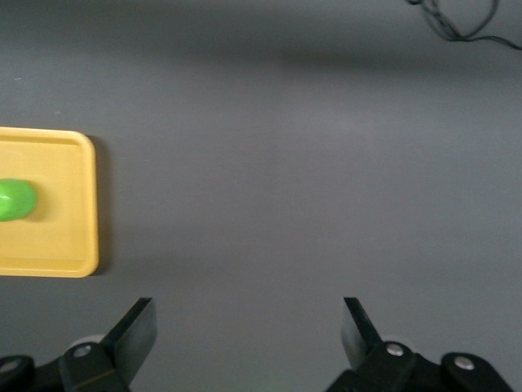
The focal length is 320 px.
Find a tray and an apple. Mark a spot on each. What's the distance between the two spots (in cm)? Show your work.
Tray: at (65, 204), depth ≈ 57.8 cm
Apple: at (15, 201), depth ≈ 52.0 cm
Difference in the image plane ≈ 4.8 cm
Depth difference = 57.8 - 52.0 = 5.8 cm
Straight-line distance = sqrt(difference in the image plane^2 + depth difference^2) = sqrt(4.8^2 + 5.8^2) = 7.5 cm
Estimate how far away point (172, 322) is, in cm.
62.8
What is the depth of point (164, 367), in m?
0.643
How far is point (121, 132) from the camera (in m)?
0.563
